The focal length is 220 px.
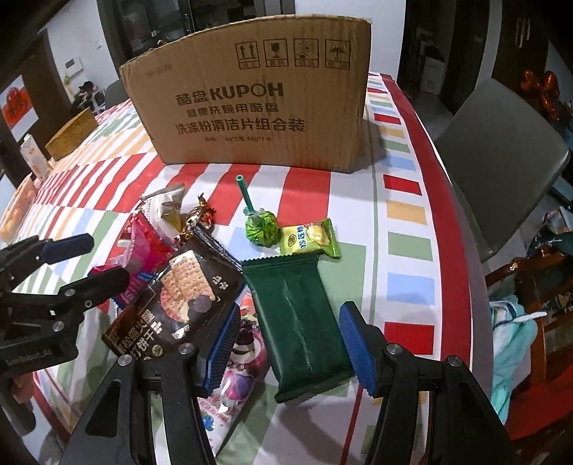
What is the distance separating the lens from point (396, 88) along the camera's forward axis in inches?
13.78

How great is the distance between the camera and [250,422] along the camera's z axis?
0.342 ft

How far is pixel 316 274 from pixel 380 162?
0.149m

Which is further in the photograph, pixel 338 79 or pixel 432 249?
pixel 432 249

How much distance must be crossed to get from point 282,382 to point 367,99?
0.412 m

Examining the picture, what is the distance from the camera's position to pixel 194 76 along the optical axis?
0.129m

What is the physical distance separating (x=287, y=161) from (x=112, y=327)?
211 mm

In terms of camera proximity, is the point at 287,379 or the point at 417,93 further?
the point at 417,93

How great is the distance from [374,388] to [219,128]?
0.222m

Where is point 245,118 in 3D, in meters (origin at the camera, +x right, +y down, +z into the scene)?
(-0.039, -0.112, 0.166)

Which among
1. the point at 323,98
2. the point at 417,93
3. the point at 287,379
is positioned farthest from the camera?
the point at 417,93

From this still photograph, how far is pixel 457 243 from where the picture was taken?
15.6cm

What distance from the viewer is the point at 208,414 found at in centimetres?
9.7

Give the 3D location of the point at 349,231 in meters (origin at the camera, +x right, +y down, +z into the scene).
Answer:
(0.047, -0.012, 0.171)

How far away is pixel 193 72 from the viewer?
0.125m

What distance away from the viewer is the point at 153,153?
26.2cm

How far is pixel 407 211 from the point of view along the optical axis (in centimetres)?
17.7
